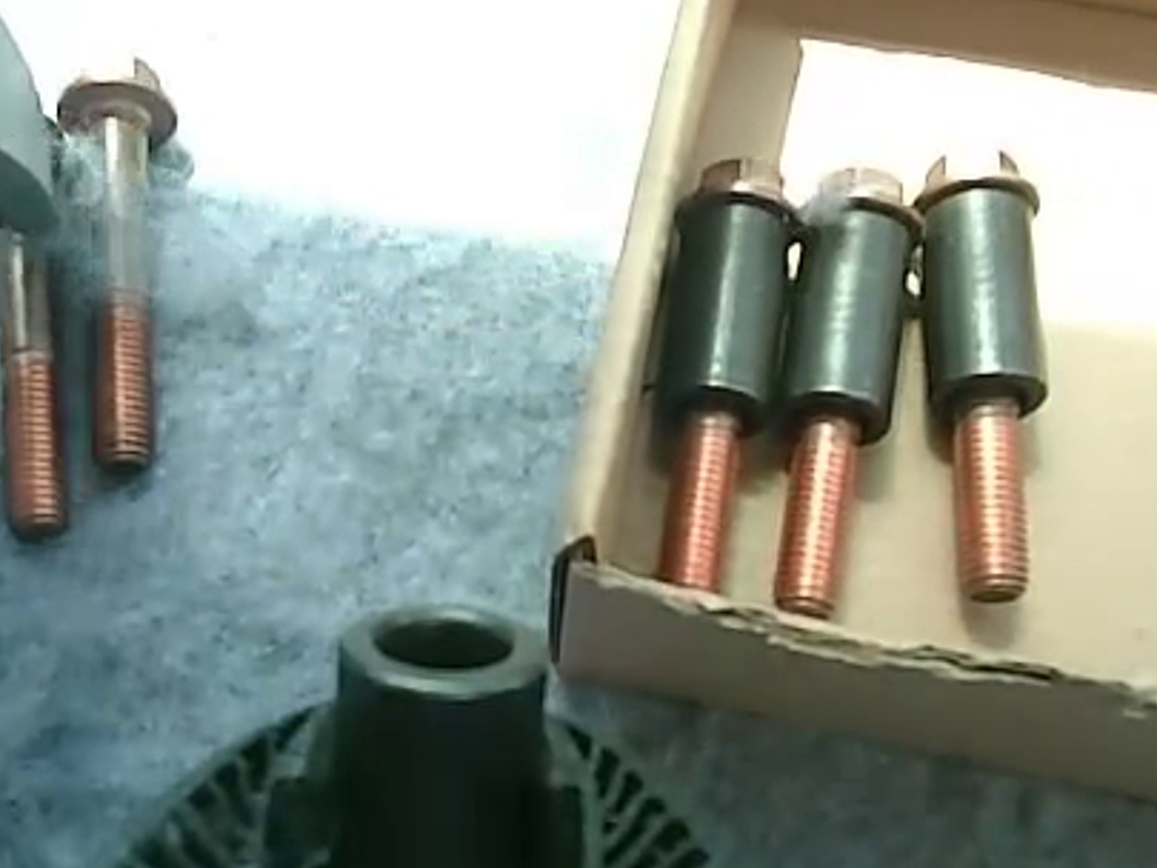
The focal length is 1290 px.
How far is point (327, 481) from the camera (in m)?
0.205
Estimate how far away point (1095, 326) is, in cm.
21.6
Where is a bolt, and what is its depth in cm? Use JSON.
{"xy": [121, 104], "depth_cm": 21.9}
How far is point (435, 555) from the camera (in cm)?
20.0
